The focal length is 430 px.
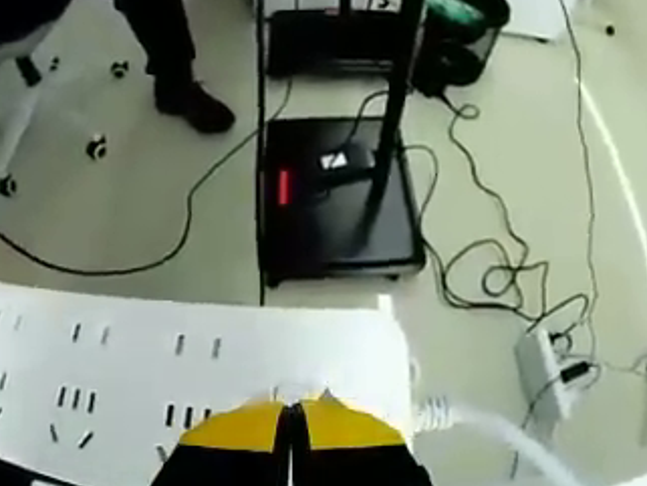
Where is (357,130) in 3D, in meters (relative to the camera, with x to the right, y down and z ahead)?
(0.092, -0.293, 1.080)

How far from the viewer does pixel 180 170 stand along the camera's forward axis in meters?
1.090

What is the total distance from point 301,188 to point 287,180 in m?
0.041

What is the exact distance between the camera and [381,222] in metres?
0.965

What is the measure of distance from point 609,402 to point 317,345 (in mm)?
1055

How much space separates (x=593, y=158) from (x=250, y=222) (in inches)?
42.69

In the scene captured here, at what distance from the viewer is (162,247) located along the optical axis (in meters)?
0.989

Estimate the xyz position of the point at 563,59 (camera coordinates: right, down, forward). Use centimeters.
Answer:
(97.0, -69.9, 138.0)

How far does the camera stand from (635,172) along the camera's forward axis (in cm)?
114.5

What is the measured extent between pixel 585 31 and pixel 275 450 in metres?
2.118

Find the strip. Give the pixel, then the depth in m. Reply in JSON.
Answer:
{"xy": [132, 376], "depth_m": 0.129}

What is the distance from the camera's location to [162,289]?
94.2cm

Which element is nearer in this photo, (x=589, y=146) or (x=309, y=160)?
(x=309, y=160)

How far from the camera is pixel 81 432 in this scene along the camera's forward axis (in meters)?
0.116

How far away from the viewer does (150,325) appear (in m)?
0.139

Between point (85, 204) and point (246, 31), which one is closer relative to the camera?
point (85, 204)

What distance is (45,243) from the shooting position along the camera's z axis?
97.4 cm

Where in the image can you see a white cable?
(559, 476)

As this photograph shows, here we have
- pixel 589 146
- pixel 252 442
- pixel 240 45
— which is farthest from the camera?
pixel 240 45
